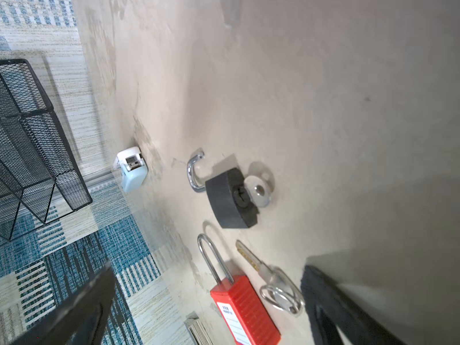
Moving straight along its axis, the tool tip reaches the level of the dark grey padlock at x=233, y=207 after 1.0 in.
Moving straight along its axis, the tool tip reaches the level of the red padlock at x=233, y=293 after 0.9 in.
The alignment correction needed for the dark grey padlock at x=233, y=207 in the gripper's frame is 0.6 in to the right and 0.9 in up.
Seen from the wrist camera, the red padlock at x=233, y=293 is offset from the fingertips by 0.7 in to the right.
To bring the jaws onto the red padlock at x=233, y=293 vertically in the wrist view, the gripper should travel 1.9 in down.
